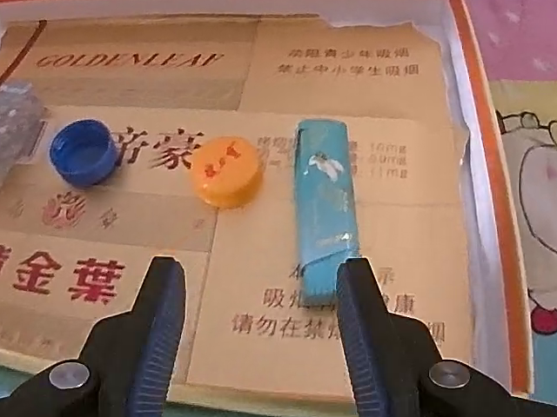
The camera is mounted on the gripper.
**Question:** Trimming the picture from its left side, which would disappear sooner: the teal lighter or the orange cap at 228,171?
**Answer:** the orange cap

**Question:** Along the image's horizontal, which way should someone push the orange cap at 228,171 to move it toward the teal lighter, left or right?
**Answer:** right

